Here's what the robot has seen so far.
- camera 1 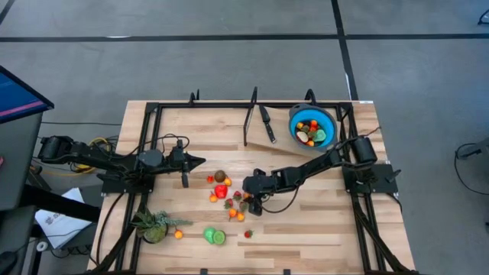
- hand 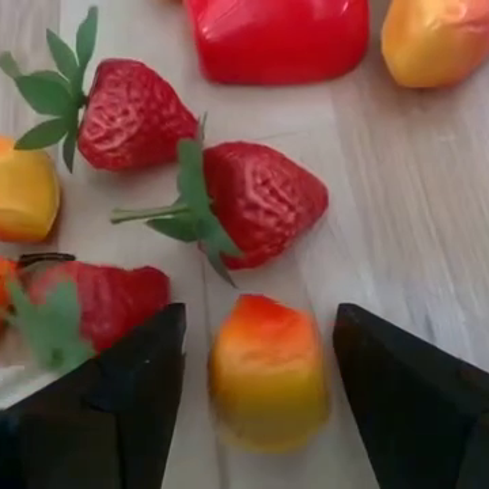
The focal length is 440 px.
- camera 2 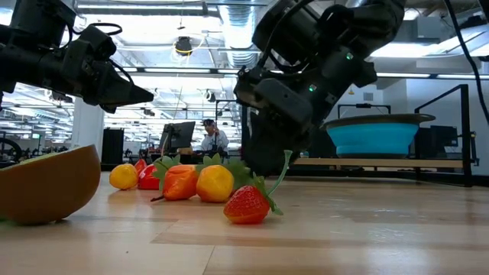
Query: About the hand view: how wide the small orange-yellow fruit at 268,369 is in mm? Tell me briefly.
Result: Something like 24 mm.
